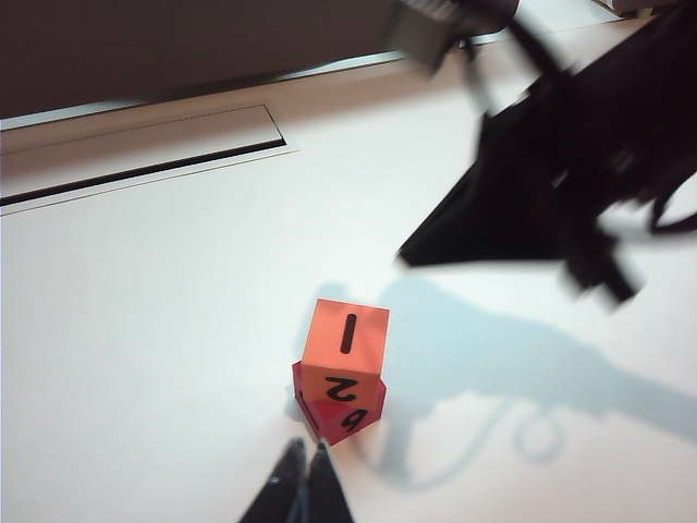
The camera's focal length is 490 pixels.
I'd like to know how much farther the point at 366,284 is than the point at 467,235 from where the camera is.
9.3in
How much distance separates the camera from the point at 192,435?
14.8in
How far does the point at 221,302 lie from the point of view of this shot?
17.9in
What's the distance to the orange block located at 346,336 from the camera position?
12.6in
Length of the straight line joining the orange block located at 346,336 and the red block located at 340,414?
2.4in
